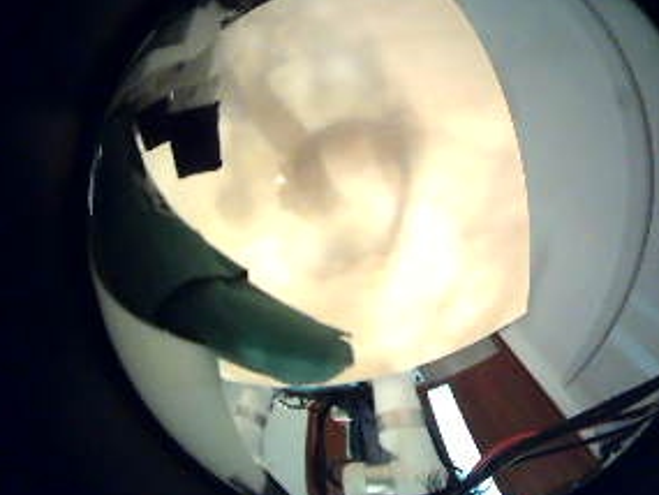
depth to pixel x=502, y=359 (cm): 81
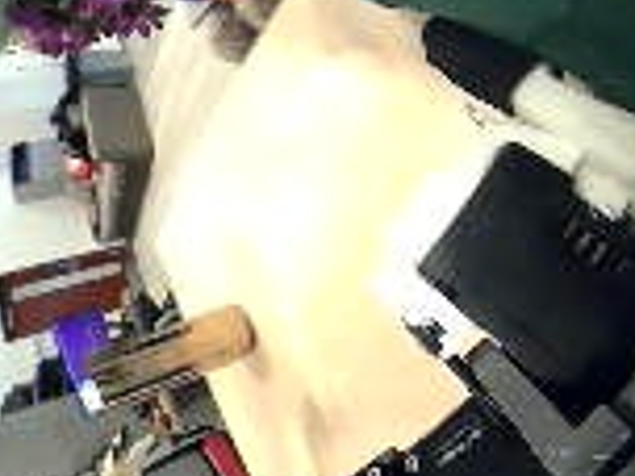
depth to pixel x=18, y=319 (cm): 289
